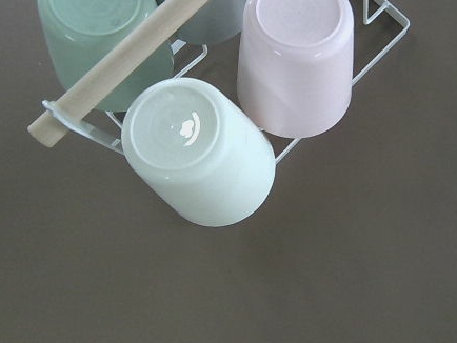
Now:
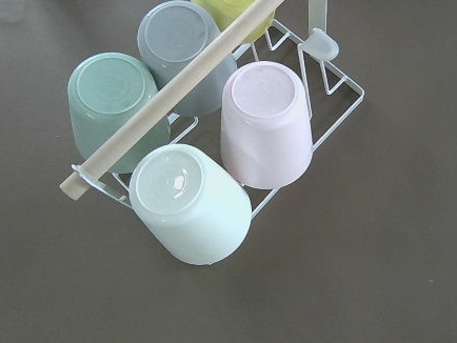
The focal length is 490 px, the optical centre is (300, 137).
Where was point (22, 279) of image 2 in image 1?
[0, 232]
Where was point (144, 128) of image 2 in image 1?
[140, 54]
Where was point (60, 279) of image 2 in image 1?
[45, 233]
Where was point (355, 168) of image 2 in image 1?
[394, 115]
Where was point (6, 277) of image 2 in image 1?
out of view
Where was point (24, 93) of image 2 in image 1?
out of view
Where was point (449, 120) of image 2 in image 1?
out of view
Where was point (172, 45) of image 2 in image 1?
out of view
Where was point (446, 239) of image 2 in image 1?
out of view
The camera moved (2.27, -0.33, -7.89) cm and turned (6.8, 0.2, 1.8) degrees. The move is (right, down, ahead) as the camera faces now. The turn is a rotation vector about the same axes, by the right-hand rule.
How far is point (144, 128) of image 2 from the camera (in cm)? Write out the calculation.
Same point in image 1: (140, 54)
Lens distortion: small
With the camera's turn undone = (140, 54) rotated by (-6.8, -0.2, -1.8) degrees = (138, 118)
Shift in y = 118 - 128 = -10 px
Pixels from centre = 118 - 137 = -19 px
Depth = (focal length × move down - pixels from centre × move ahead) / shift = (490 × (-0.33) - (-19) × (-7.89)) / (-10) = (-161.7 - 149.91) / (-10) = -311.61 / (-10) = 31.2 cm
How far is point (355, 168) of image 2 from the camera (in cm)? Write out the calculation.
Same point in image 1: (394, 115)
Lens distortion: small
With the camera's turn undone = (394, 115) rotated by (-6.8, -0.2, -1.8) degrees = (393, 170)
Shift in x = 393 - 355 = 38 px
Pixels from centre = 393 - 300 = 93 px
Depth = (focal length × move right - pixels from centre × move ahead) / shift = (490 × 2.27 - 93 × (-7.89)) / 38 = (1112.3 - (-733.77)) / 38 = 1846.07 / 38 = 48.6 cm
